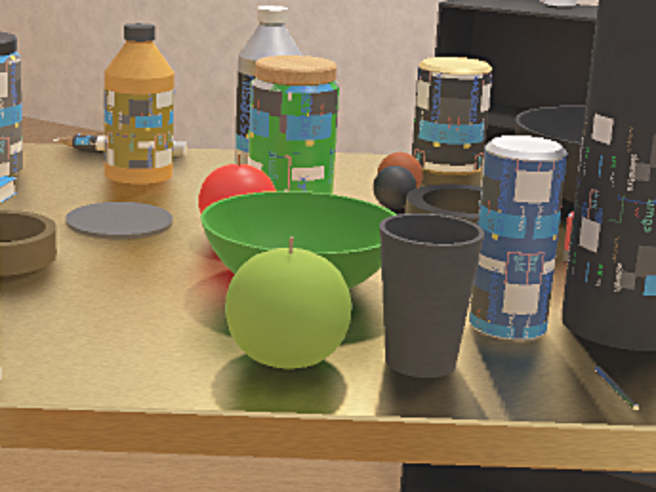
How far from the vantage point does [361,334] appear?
836mm

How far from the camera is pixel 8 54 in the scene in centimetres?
111.1

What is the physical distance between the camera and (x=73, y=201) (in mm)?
1091

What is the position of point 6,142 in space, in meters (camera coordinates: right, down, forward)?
(-0.308, -0.099, 1.128)

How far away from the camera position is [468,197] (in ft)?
3.652

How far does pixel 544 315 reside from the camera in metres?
0.839

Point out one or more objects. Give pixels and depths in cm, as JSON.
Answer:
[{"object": "can", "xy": [517, 237], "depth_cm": 81.1}, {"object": "coaster", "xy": [119, 220], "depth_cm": 103.2}, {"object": "bowl", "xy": [302, 222], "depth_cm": 97.6}]

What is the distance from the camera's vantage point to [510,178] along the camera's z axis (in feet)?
2.627

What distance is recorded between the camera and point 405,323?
0.765m

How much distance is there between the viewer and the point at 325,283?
747 mm

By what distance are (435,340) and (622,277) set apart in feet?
0.483

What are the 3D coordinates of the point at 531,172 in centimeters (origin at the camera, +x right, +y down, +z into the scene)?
(13.0, -4.8, 79.6)
